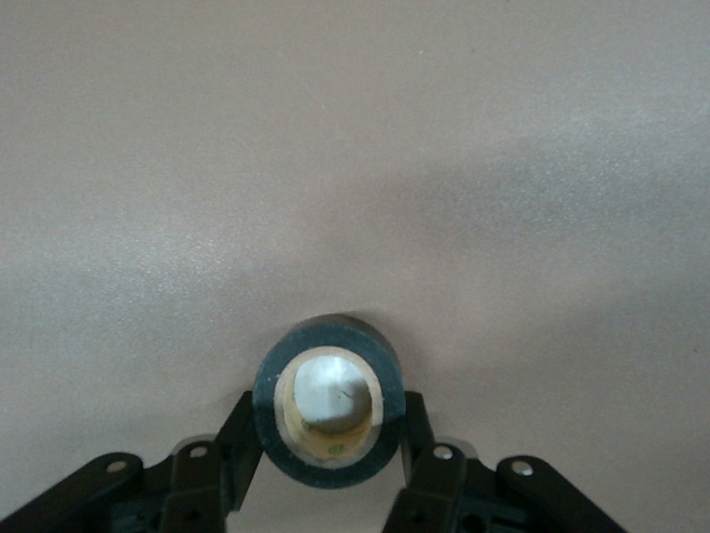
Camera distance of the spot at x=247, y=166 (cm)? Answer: The spot at x=247, y=166 sits about 14.8cm away.
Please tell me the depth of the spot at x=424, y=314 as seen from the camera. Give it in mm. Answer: The spot at x=424, y=314 sits about 149mm away.
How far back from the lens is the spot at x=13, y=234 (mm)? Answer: Somewhere near 154mm.
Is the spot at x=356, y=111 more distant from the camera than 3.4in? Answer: Yes
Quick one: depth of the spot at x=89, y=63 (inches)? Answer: It's 5.8in away.
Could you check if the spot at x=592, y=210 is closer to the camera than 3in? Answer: No
